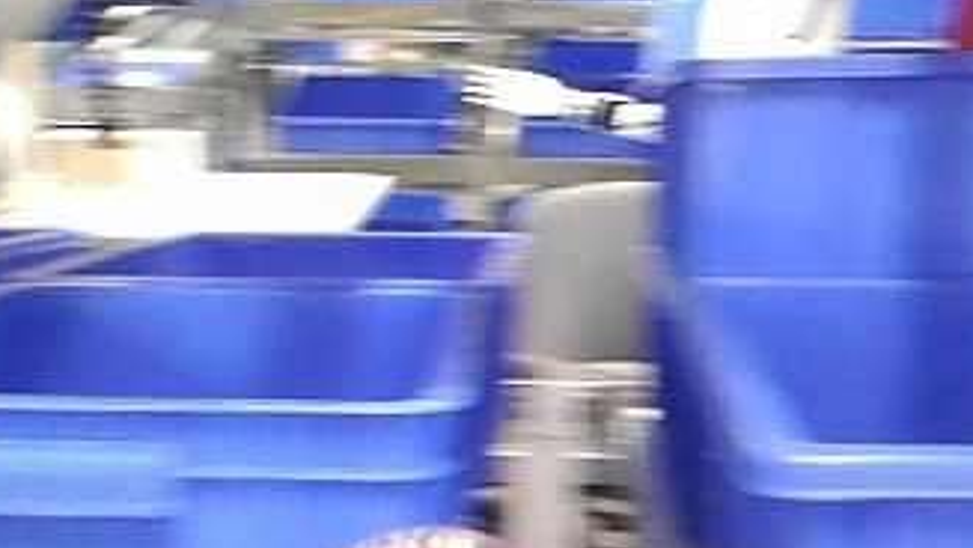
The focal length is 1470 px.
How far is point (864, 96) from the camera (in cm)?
90.8
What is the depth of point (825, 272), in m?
0.919
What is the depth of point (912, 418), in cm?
89.7
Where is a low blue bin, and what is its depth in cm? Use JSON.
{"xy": [897, 162], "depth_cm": 91.2}
